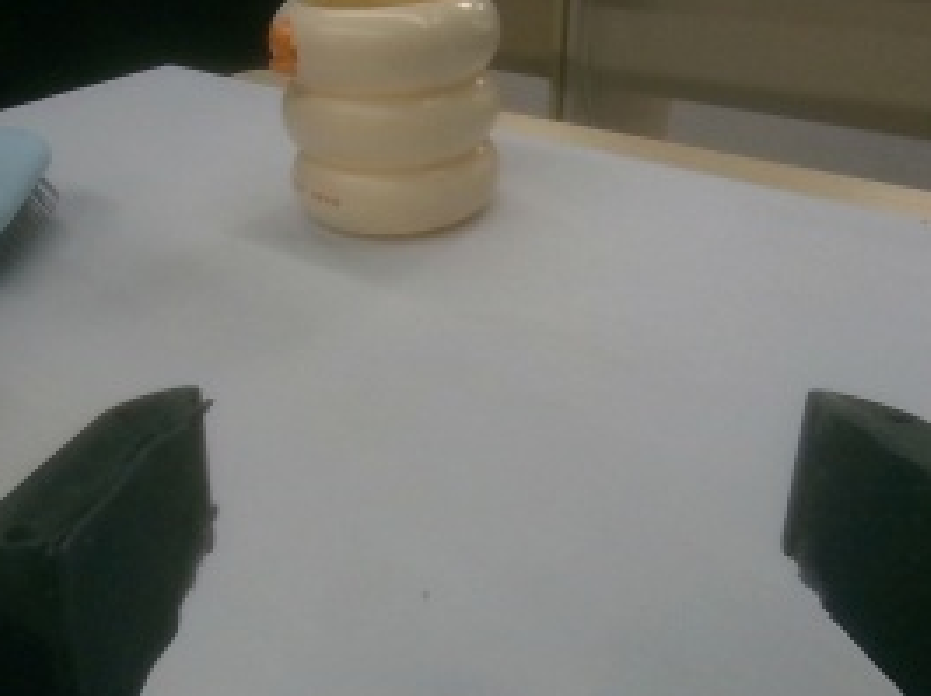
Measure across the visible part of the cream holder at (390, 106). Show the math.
Real span ≈ 9.6 cm
Edges: (285, 108), (495, 108)
Span in the image = 495 − 285 = 210 px
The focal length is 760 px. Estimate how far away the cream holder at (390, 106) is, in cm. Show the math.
Distance = focal length × real span ÷ span in the image = 760 × 9.6 ÷ 210 = 34.7 cm
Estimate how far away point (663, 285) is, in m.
0.320
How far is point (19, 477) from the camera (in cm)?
23.6
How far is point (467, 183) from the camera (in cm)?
35.9
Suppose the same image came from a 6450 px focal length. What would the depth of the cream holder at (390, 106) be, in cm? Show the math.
Distance = focal length × real span ÷ span in the image = 6450 × 9.6 ÷ 210 = 294.9 cm
